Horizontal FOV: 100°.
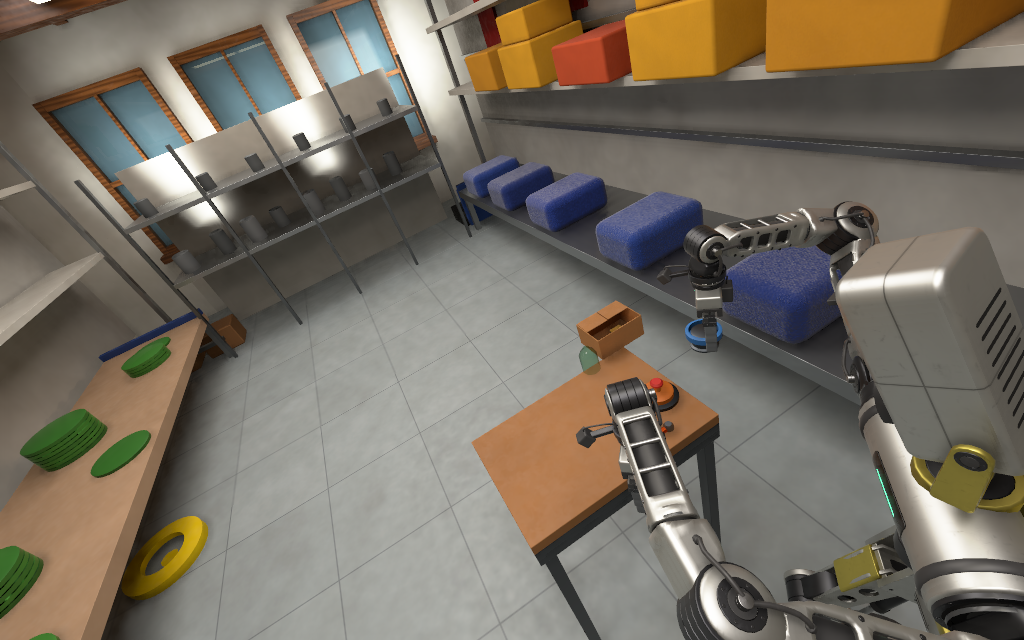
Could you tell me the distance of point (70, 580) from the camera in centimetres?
186.1

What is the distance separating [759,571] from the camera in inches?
60.45

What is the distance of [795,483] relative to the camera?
1.730m

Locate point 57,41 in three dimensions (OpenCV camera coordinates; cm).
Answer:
(-425.7, -260.8, 401.5)

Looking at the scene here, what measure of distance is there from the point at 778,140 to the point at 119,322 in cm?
608.3

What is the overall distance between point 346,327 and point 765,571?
3.624 metres

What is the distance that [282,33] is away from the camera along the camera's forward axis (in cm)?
468.9

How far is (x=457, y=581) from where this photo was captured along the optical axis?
184.3cm

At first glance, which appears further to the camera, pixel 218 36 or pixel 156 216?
pixel 218 36

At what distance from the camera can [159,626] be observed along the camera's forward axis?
2126 millimetres

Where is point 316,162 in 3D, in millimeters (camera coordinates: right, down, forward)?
(-2092, -1685, 4586)

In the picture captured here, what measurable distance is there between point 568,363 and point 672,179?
150.8 cm

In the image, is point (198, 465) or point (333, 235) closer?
point (198, 465)

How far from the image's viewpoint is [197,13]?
4.341m

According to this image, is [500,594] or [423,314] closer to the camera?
[500,594]

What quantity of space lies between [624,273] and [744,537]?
4.539ft

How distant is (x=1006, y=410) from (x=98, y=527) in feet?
10.302

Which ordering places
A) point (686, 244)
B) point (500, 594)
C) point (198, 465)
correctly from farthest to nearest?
1. point (198, 465)
2. point (500, 594)
3. point (686, 244)

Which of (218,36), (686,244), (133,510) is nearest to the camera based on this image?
(686,244)

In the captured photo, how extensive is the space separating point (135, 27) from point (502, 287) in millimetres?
4455

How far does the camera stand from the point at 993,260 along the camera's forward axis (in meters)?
0.442

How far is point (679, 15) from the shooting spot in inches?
67.80

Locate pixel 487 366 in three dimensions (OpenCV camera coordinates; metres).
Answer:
(-0.168, 0.318, 2.933)
